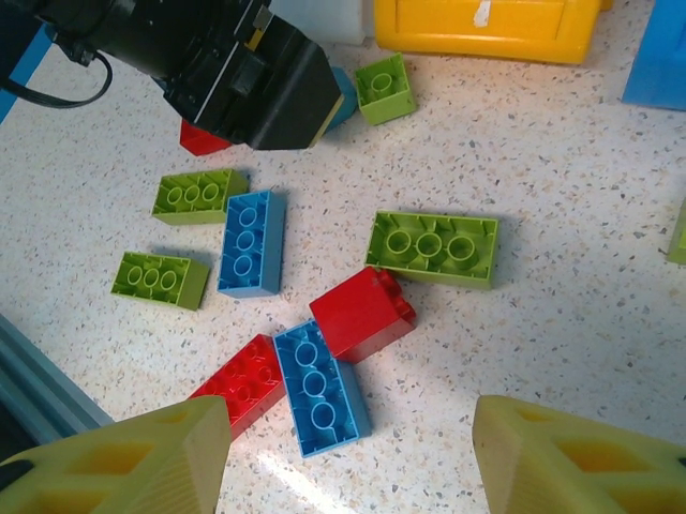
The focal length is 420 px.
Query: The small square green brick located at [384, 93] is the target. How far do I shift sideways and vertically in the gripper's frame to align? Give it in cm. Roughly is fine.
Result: Shift 2 centimeters to the right and 5 centimeters up.
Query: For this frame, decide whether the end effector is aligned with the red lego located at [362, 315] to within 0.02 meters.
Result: Nope.
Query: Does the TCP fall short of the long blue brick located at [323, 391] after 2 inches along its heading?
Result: Yep.
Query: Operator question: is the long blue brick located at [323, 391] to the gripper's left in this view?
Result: Yep.
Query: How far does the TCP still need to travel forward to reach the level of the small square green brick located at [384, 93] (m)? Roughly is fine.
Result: 0.20 meters along the approach axis.
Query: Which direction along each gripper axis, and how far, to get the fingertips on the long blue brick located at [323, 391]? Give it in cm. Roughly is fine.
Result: In the end effector's own frame, reaching the long blue brick located at [323, 391] takes a move of 1 centimeter to the left, 8 centimeters down and 9 centimeters forward.
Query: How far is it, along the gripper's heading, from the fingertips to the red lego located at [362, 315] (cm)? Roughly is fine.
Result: 10 centimeters more.
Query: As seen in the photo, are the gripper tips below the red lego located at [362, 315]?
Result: Yep.
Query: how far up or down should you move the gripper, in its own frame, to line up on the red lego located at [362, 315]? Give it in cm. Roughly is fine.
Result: The gripper's vertical error to the red lego located at [362, 315], expressed in its own frame, is 4 centimeters down.
